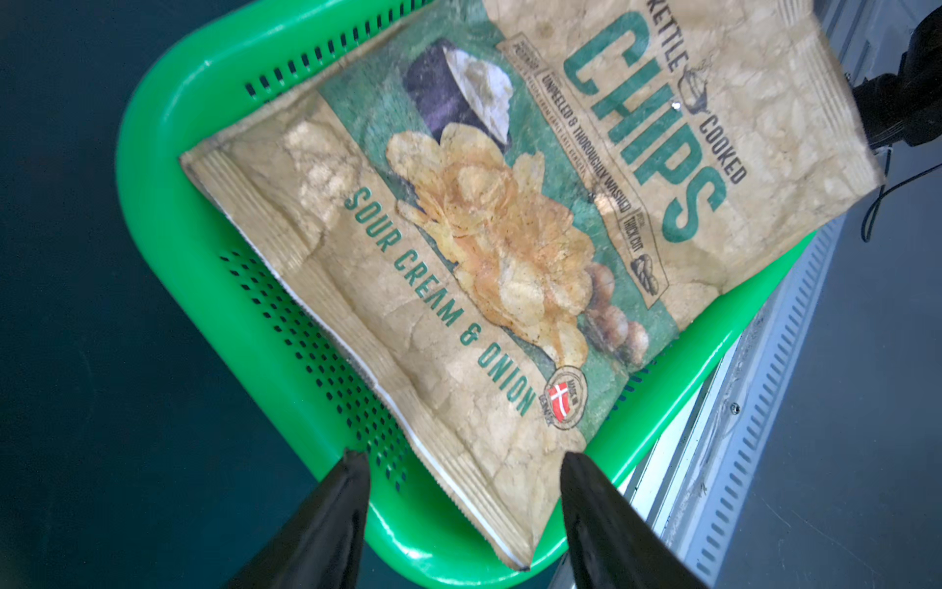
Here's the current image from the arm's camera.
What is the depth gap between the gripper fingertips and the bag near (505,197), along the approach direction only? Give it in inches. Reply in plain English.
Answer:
Projected onto the approach axis, the distance from the fingertips to the bag near (505,197) comes to 3.9 inches.
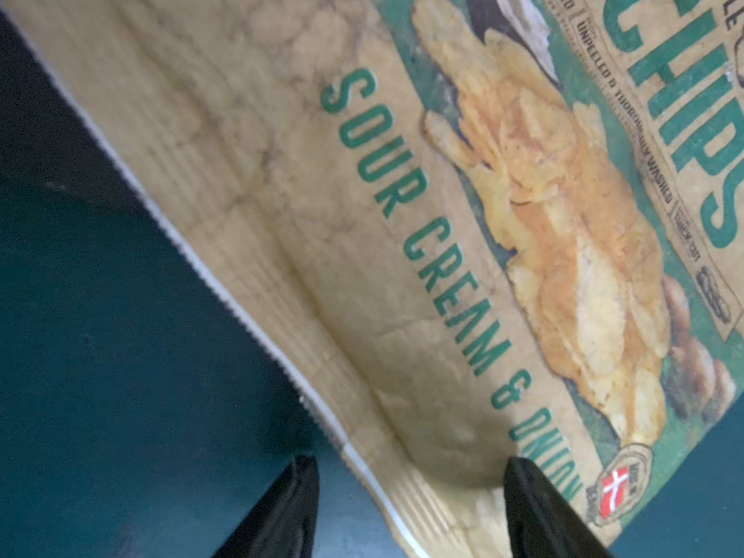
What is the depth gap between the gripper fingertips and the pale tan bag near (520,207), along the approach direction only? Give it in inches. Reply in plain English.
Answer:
Projected onto the approach axis, the distance from the fingertips to the pale tan bag near (520,207) comes to 1.2 inches.
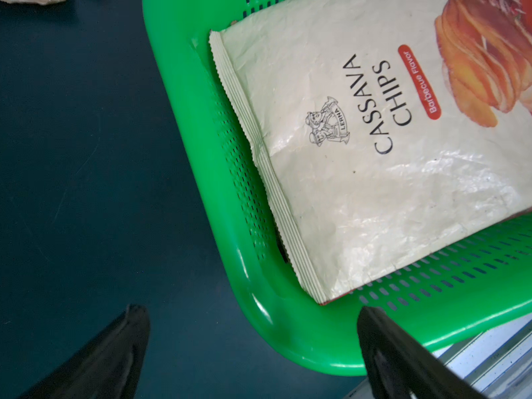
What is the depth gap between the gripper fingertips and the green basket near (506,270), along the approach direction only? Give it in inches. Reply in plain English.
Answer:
Projected onto the approach axis, the distance from the fingertips to the green basket near (506,270) comes to 1.3 inches.
